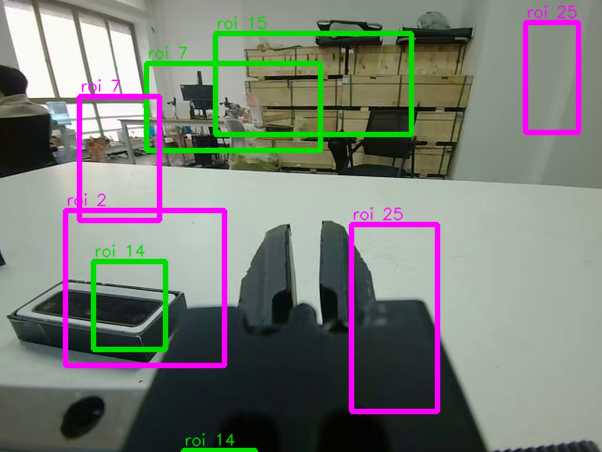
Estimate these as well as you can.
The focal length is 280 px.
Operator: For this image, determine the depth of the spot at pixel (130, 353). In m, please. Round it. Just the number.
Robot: 0.2
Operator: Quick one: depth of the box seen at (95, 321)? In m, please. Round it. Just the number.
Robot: 0.2
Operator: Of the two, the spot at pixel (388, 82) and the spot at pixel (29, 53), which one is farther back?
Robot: spot at pixel (29, 53)
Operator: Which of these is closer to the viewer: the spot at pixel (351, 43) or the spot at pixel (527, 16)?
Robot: spot at pixel (527, 16)
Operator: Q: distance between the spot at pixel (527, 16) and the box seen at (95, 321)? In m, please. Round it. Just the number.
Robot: 2.7
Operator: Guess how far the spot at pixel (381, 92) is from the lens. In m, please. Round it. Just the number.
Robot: 2.3
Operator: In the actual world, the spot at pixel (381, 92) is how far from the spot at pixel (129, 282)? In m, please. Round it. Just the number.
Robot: 2.5
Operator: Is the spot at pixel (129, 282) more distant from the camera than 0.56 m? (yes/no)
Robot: no
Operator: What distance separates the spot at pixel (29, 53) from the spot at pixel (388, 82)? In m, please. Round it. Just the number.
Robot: 3.8
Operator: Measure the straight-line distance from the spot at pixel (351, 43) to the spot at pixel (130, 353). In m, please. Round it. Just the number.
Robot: 2.7
